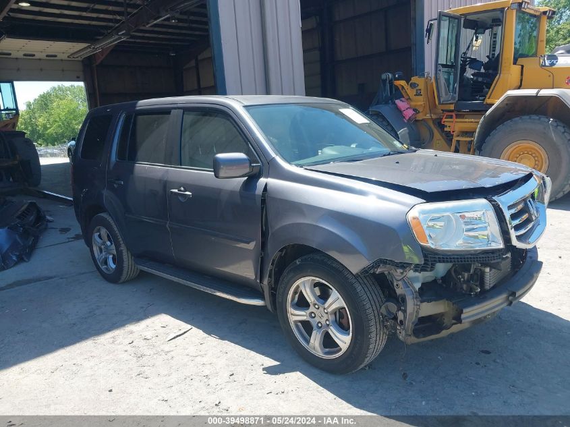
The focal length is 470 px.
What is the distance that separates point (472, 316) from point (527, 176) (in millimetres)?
1221

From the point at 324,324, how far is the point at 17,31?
16.7 meters

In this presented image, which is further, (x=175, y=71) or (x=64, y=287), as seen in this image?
(x=175, y=71)

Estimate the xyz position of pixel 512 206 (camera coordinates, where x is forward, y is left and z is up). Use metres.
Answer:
(2.87, -1.39, 0.05)

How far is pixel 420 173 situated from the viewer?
310cm

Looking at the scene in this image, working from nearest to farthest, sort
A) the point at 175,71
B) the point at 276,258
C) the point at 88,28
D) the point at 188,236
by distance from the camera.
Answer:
1. the point at 276,258
2. the point at 188,236
3. the point at 88,28
4. the point at 175,71

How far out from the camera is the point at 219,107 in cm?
380

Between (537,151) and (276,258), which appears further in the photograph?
(537,151)

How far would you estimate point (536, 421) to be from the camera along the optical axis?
2.55 meters

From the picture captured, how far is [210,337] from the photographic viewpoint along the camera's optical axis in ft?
12.3

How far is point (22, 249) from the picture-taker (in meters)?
6.21

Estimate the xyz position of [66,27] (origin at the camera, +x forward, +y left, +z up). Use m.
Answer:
(16.17, 7.51, 6.37)

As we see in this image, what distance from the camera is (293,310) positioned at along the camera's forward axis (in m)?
3.20

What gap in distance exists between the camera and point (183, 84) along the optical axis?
23062 millimetres

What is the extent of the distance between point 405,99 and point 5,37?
40.8 ft

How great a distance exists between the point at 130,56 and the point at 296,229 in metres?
20.9

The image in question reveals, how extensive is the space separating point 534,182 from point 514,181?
32cm

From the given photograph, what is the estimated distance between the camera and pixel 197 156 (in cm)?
393

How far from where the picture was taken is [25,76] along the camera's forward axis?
20328mm

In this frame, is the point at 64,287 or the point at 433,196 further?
the point at 64,287

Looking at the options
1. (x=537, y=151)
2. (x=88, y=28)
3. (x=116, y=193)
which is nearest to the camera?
(x=116, y=193)

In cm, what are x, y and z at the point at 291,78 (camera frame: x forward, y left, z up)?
(885, -13, 254)

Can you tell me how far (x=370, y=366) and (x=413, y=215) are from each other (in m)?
1.17
